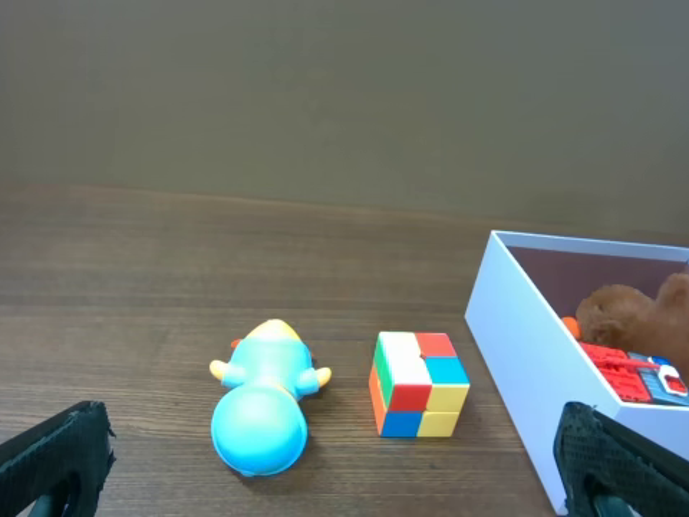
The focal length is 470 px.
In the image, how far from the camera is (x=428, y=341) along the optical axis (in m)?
0.318

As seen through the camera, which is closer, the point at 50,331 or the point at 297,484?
the point at 297,484

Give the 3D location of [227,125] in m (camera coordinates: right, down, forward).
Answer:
(-0.144, -0.163, 0.570)

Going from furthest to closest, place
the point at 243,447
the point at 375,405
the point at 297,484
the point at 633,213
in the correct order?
1. the point at 633,213
2. the point at 375,405
3. the point at 297,484
4. the point at 243,447

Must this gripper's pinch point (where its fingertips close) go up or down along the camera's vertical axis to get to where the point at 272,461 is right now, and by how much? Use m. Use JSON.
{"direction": "down", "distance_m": 0.075}

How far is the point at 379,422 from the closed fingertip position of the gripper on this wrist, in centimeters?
22.2

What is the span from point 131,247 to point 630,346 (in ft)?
1.482

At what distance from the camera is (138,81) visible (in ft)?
1.759

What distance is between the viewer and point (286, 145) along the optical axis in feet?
1.926

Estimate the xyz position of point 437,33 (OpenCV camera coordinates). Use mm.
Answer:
(106, -257, 533)

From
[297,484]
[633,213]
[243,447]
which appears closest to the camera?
[243,447]

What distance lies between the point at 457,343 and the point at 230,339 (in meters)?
0.189

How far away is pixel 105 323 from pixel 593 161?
0.612 metres

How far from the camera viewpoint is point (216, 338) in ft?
1.207

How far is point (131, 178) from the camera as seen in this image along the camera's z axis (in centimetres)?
59.5

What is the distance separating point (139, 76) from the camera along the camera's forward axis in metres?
0.534

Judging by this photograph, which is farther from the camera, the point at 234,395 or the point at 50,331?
the point at 50,331

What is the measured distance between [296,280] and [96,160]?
327mm

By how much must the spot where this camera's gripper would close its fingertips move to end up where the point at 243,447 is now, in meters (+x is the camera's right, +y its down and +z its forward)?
(-0.051, 0.066, 0.150)

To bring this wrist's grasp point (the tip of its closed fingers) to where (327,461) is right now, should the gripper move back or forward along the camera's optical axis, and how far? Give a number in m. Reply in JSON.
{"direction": "forward", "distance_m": 0.187}

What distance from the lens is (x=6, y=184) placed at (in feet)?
1.839

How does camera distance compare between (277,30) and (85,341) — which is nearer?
(85,341)

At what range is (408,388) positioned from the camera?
28.0 cm

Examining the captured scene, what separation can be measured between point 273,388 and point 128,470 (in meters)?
0.094

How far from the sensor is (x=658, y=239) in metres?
0.666

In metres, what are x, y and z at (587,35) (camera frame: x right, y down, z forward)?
(0.283, -0.260, 0.544)

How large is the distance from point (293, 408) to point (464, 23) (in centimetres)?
47.2
